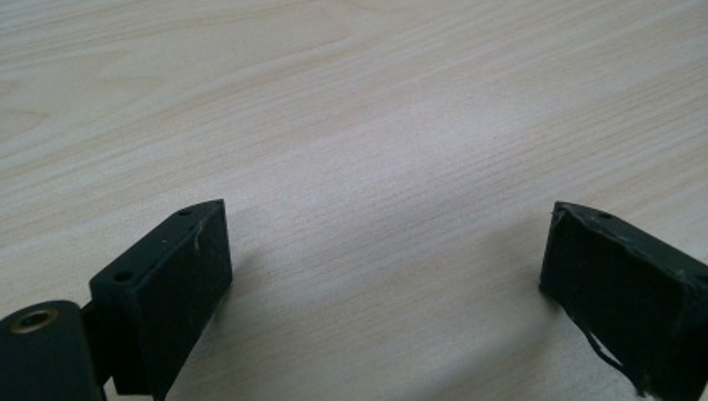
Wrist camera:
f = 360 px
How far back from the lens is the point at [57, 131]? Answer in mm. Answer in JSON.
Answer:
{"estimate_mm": 128}
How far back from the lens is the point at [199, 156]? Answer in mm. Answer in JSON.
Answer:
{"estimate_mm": 124}
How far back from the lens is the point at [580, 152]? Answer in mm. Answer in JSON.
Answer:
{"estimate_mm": 122}
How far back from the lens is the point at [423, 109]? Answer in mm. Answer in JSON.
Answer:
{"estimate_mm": 129}
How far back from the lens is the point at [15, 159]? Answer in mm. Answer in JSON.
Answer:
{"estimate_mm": 122}
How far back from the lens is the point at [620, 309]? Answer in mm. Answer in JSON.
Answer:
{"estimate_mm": 71}
